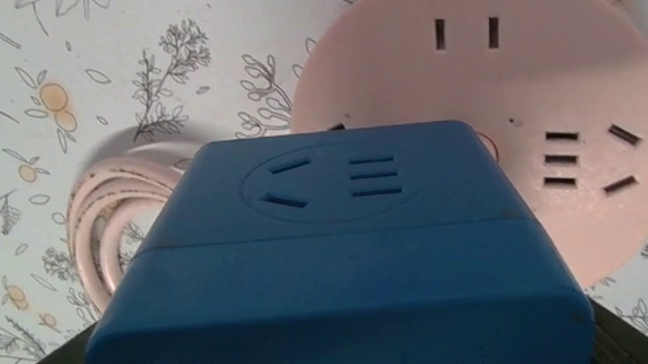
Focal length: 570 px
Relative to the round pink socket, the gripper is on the left.
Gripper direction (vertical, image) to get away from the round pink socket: down.
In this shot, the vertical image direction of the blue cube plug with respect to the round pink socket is down.
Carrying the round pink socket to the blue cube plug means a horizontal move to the left in the frame.
